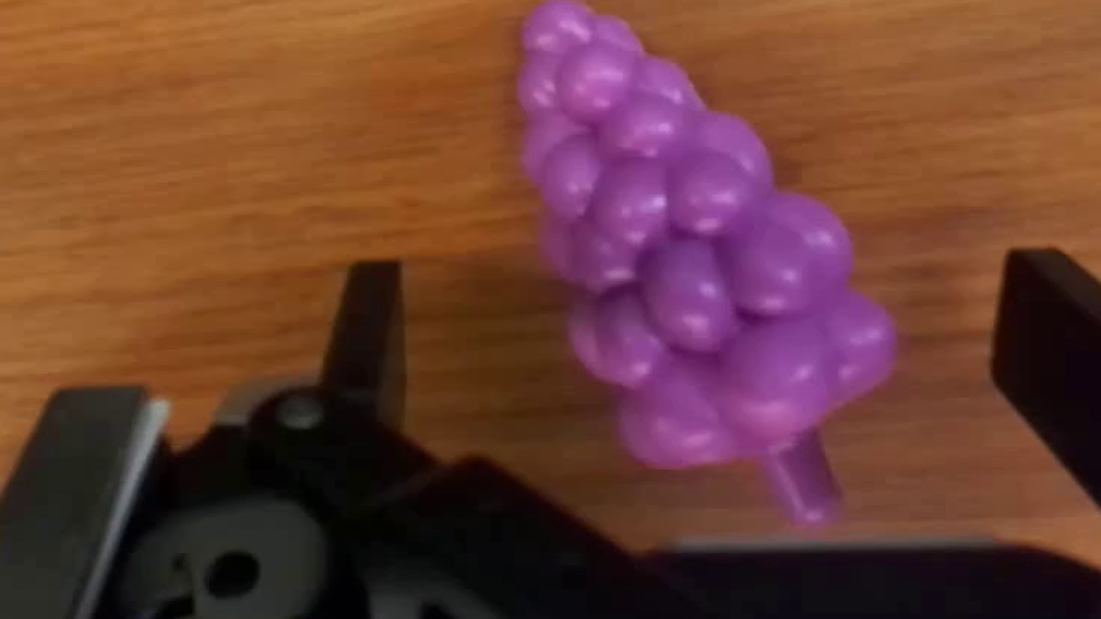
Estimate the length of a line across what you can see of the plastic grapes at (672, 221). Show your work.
True size ≈ 8.6 cm
Edge pixels: (553, 1), (832, 516)
Size in pixels = sqrt((832 - 553)^2 + (516 - 1)^2) = 586 px
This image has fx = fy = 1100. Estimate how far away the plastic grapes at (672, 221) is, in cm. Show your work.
Depth = focal length * true size / size in pixels = 1100 * 8.6 / 586 = 16.1 cm
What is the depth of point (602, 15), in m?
0.170
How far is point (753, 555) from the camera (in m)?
0.095
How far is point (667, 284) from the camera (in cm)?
14.8
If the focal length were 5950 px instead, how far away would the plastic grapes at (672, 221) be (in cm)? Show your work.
Depth = focal length * true size / size in pixels = 5950 * 8.6 / 586 = 87.3 cm
